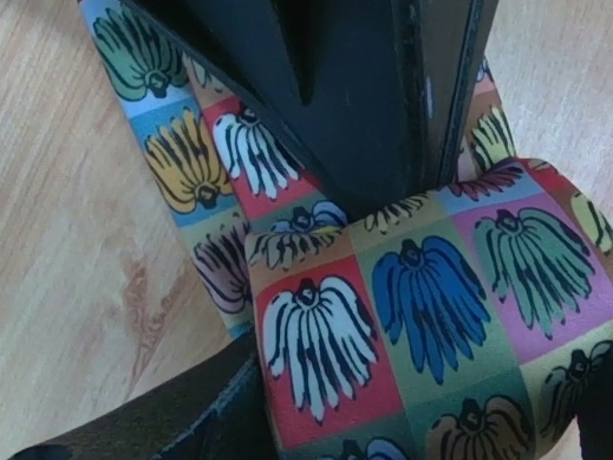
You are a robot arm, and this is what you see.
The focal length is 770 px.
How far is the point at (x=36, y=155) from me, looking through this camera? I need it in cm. Roughly 16.2 cm from the viewpoint.
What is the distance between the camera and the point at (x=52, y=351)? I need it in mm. That's 163 mm.
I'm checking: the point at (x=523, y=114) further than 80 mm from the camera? yes
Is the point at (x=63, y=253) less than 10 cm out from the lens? no
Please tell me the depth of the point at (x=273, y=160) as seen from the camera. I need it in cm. Maybe 14.7 cm.
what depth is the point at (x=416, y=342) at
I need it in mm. Looks like 107 mm.
